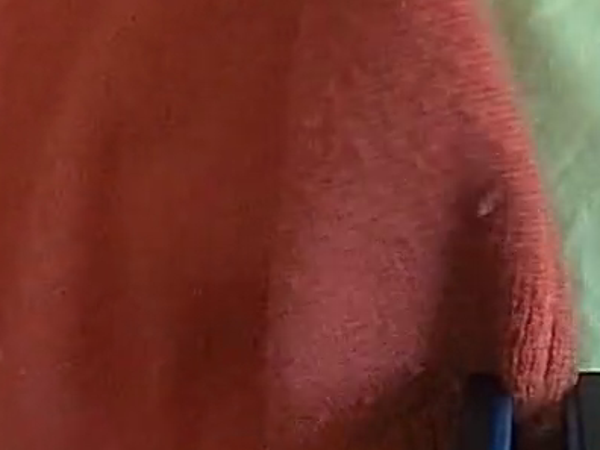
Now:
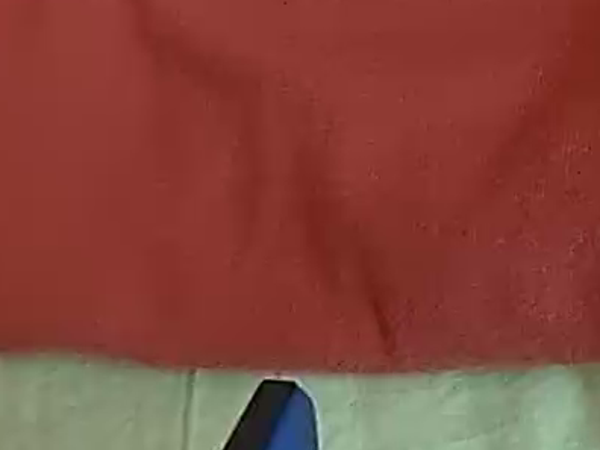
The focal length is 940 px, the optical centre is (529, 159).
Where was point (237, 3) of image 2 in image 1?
out of view
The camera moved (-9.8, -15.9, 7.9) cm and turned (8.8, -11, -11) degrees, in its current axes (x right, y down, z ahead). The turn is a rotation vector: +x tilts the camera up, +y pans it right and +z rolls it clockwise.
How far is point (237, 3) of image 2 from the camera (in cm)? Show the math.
Same point in image 1: out of view, so can't triangulate
Depth by eye ≈ 28.5 cm
